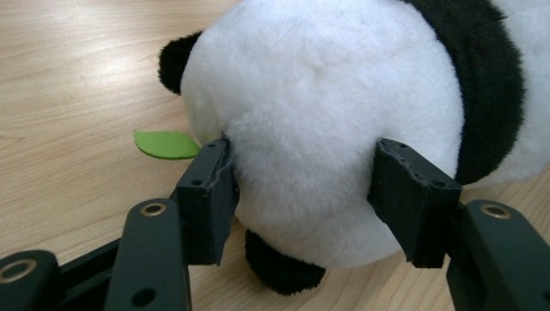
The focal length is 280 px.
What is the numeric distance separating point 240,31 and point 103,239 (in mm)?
113

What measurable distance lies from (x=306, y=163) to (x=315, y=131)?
10mm

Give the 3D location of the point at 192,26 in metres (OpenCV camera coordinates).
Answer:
(-0.078, -0.122, 0.265)

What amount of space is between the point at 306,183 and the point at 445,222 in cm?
3.8

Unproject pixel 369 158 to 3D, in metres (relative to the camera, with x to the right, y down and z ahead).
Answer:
(0.029, 0.001, 0.088)

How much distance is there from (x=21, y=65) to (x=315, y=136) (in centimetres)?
20.8

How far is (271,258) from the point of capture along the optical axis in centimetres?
12.3

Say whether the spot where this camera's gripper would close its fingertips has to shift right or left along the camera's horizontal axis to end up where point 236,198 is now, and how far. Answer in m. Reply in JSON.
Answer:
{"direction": "left", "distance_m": 0.023}

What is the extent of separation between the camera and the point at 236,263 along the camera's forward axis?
14.2 cm

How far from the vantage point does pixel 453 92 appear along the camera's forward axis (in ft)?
0.354

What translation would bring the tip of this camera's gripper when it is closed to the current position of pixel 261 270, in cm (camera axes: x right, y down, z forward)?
(-1.6, 5.0, 1.6)

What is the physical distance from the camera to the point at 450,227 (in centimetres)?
6.4

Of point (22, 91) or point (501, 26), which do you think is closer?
point (501, 26)

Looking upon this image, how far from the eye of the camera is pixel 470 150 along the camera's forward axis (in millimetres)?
121

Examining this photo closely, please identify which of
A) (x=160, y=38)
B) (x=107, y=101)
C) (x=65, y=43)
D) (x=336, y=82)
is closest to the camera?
(x=336, y=82)

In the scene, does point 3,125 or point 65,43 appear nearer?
point 3,125

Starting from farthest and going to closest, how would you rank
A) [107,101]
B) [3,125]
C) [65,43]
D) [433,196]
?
[65,43]
[107,101]
[3,125]
[433,196]

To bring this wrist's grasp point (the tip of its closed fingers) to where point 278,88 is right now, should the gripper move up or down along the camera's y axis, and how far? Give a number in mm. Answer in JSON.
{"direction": "up", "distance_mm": 22}

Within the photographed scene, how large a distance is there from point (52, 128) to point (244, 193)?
0.445 feet

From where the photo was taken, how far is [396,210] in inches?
3.05

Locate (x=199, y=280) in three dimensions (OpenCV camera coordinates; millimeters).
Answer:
(-36, 59, 132)

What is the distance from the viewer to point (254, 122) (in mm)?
86

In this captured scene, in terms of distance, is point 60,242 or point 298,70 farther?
point 60,242

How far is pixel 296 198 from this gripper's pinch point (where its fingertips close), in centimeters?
2.5

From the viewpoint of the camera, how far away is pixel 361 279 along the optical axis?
15.5cm

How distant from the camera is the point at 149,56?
0.221 meters

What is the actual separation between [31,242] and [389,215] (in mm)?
147
